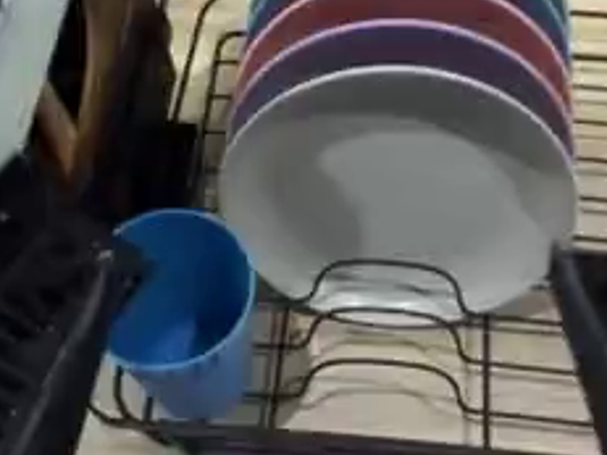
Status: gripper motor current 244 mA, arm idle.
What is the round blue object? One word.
Cup
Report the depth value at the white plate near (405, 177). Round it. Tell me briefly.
The depth of the white plate near (405, 177) is 48 cm.
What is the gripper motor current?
The gripper motor current is 244 mA.
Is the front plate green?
No, it's white.
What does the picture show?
A wire dish rack holds a row of colored plates and a blue cup, with dark gripper fingers at the edges of the view.
